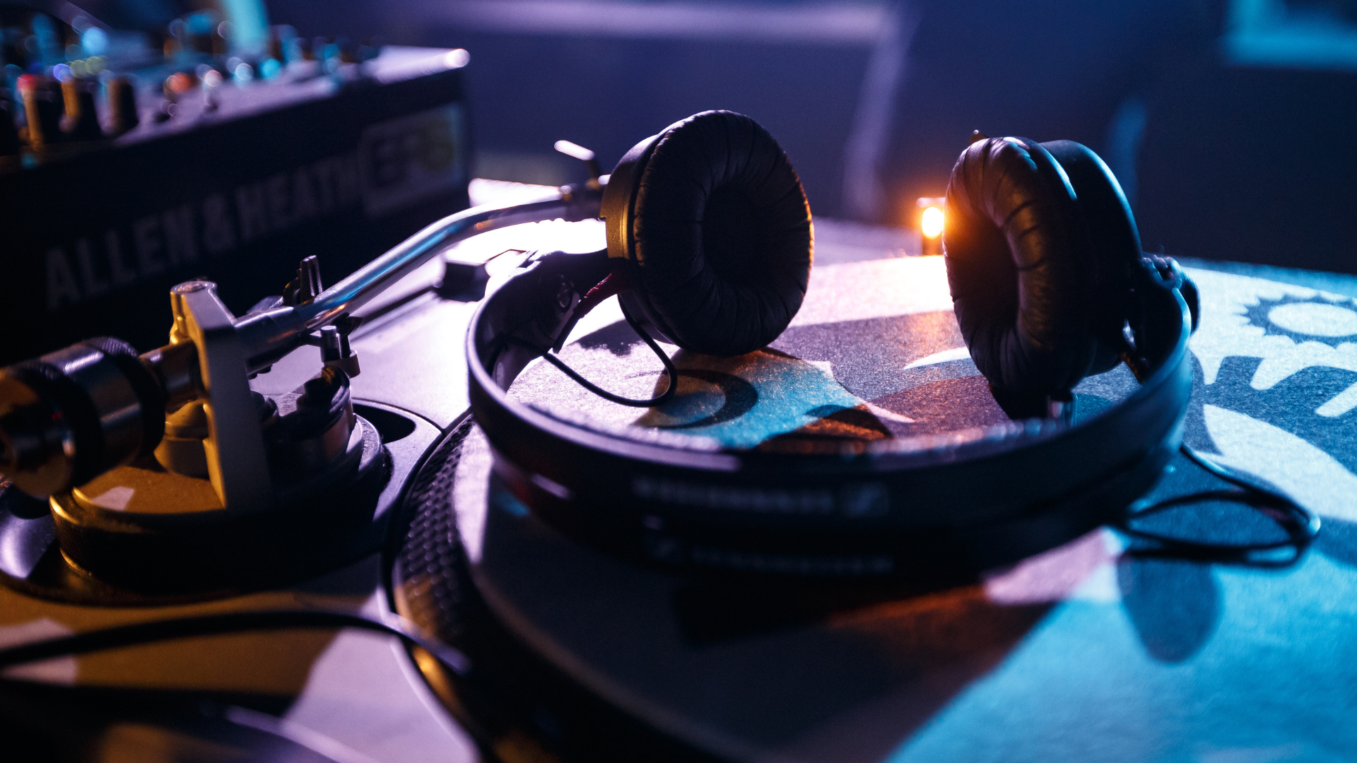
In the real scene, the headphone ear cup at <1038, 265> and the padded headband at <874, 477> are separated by 0.091 meters, point to point.
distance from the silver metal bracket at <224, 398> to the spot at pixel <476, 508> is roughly 0.064 meters
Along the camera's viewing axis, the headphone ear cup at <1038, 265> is 0.285 meters out.
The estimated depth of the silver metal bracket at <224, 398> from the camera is 0.271 meters.
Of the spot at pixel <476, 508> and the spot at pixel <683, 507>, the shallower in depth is the spot at pixel <683, 507>.
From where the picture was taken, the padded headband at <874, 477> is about 0.226 meters away.
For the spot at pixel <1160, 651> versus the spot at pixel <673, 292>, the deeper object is the spot at pixel <673, 292>.
